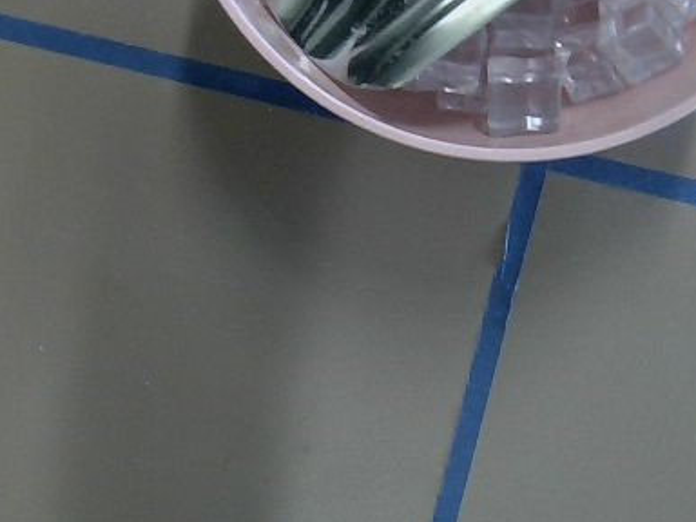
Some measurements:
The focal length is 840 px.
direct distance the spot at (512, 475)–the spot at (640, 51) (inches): 6.8
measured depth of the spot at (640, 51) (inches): 11.2
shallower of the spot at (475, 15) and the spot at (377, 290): spot at (475, 15)
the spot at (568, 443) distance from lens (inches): 13.4
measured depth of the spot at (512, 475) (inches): 13.5
